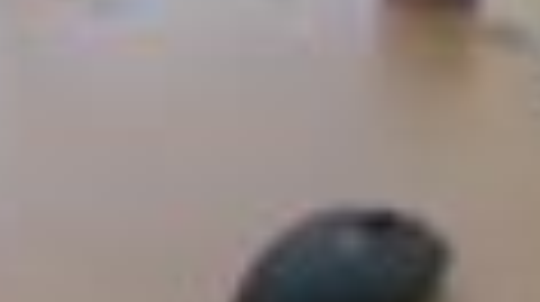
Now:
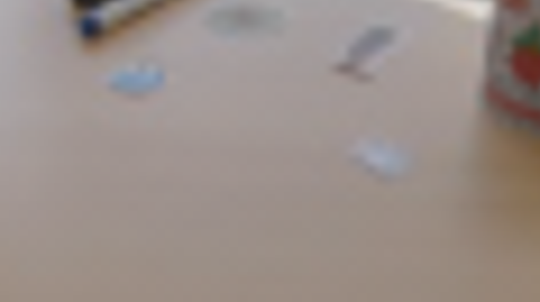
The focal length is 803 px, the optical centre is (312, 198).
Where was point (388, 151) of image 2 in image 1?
[307, 30]
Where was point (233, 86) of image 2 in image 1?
[183, 0]
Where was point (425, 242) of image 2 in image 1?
[337, 83]
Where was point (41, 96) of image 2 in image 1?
[31, 20]
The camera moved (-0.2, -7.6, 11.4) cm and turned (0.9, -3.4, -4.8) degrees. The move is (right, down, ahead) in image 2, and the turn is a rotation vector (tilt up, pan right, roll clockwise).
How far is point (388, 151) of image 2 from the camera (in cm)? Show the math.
Same point in image 1: (307, 30)
Lens distortion: small
Corrected for the turn = (307, 30) rotated by (-0.9, 3.4, 4.8) degrees = (368, 45)
Disparity in y = 45 − 151 = -106 px
Pixels from centre = 45 − 198 = -153 px
Depth = (focal length × move down − pixels from centre × move ahead) / disparity = (803 × (-7.6) − (-153) × 11.4) / (-106) = (-6102.8 − (-1744.2)) / (-106) = -4358.6 / (-106) = 41.1 cm
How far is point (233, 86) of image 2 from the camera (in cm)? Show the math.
Same point in image 1: (183, 0)
Lens distortion: too large to triangulate
Depth ≈ 45.2 cm
